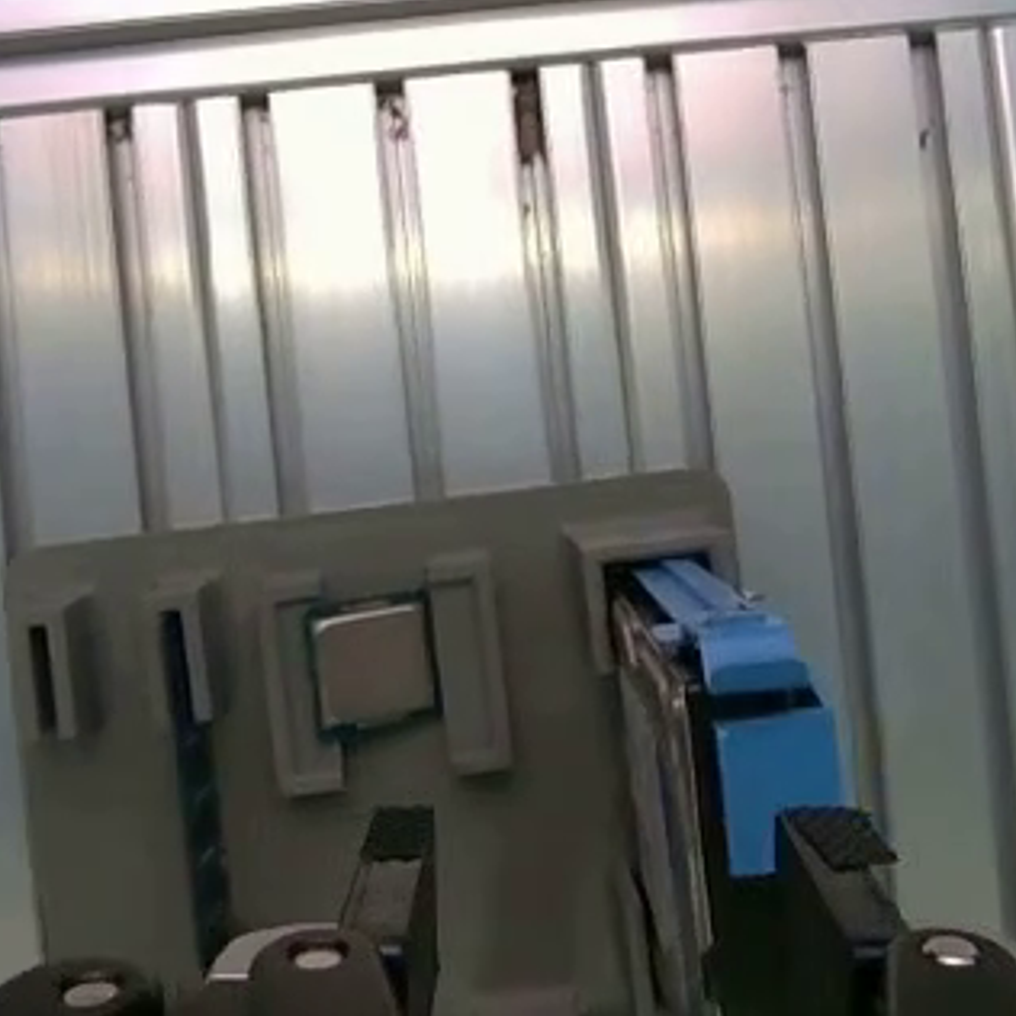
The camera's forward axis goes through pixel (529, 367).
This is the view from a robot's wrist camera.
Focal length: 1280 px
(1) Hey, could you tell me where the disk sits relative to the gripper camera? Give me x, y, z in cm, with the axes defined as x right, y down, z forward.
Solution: (3.2, 5.3, 21.2)
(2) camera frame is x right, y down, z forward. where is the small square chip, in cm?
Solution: (-4.5, 8.4, 35.4)
